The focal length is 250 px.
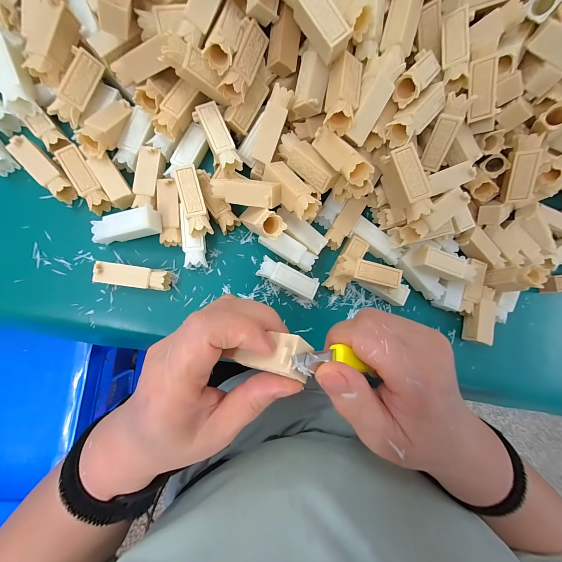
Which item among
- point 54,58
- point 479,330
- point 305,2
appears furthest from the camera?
point 479,330

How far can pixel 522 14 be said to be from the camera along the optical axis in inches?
8.29

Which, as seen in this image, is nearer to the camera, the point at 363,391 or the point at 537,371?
the point at 363,391

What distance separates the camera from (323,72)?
0.703 ft

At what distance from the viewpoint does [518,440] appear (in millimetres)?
1100

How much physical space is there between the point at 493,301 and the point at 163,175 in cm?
37.3

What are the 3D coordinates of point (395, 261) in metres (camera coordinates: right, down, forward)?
(0.122, -0.021, 0.267)

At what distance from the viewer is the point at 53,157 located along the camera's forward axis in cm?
23.0

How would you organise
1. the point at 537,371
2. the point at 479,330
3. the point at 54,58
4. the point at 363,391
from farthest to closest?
the point at 537,371 > the point at 479,330 > the point at 54,58 > the point at 363,391

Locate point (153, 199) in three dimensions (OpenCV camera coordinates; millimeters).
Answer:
(-120, -77, 237)

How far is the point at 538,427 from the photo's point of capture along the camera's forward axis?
1078 mm

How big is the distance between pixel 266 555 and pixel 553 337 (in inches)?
15.58

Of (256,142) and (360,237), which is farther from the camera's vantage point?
(360,237)

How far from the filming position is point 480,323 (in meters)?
0.272

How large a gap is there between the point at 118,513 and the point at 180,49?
1.060 ft

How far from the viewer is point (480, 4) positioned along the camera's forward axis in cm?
21.3

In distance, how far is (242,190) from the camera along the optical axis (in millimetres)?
221

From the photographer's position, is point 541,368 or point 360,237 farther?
point 541,368

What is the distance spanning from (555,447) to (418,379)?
161.5cm

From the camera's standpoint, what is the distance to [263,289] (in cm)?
26.4

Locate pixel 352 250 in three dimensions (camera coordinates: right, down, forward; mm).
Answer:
(74, -32, 261)

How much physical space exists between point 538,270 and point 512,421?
51.10 inches

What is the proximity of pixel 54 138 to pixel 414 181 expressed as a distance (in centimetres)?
32.3
